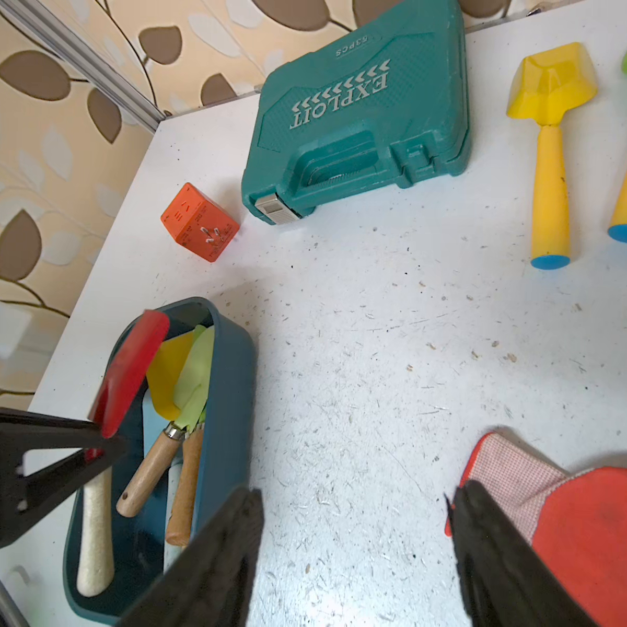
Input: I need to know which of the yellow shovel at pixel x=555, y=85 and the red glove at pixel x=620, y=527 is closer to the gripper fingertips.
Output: The red glove
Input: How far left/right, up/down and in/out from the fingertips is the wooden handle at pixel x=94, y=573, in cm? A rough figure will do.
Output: 20 cm left / 21 cm down / 10 cm forward
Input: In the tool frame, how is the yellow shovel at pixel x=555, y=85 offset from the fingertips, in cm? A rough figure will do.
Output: 16 cm right / 11 cm up / 26 cm forward
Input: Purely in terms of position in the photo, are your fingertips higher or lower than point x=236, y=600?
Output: Higher
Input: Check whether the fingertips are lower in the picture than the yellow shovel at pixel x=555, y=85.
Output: Yes
